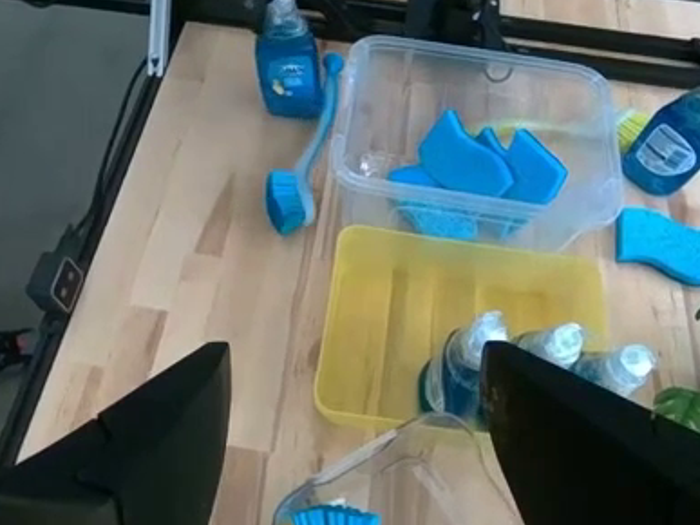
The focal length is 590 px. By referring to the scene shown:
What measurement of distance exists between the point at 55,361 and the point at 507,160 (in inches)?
19.33

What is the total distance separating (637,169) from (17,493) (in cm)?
75.3

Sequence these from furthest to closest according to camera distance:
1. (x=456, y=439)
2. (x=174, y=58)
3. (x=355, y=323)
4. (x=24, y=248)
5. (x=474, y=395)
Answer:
(x=24, y=248) > (x=174, y=58) > (x=355, y=323) > (x=456, y=439) > (x=474, y=395)

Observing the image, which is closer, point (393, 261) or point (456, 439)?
point (456, 439)

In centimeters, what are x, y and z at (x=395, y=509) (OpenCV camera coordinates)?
(3.9, 21.5, 51.4)

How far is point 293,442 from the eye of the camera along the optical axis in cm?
53.2

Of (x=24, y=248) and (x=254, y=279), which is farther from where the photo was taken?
(x=24, y=248)

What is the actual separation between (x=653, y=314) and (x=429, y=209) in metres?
0.29

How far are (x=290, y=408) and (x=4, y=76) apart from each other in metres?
1.79

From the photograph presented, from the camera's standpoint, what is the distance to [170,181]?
2.158ft

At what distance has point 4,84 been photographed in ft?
5.86

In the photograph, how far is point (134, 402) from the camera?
77mm

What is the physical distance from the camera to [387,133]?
0.72 m

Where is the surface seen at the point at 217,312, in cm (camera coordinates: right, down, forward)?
(-13.4, 5.0, 58.7)

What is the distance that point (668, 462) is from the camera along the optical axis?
0.213 feet

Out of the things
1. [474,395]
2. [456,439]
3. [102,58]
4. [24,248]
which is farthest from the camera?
[102,58]

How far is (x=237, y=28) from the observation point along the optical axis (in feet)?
2.60

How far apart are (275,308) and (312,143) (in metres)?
0.21

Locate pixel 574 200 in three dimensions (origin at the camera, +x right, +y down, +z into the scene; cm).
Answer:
(21.8, -6.1, 58.8)

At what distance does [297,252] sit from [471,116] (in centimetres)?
29.0

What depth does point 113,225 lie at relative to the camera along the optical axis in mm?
623

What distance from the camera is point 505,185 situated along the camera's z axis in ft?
1.97

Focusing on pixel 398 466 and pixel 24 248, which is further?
pixel 24 248
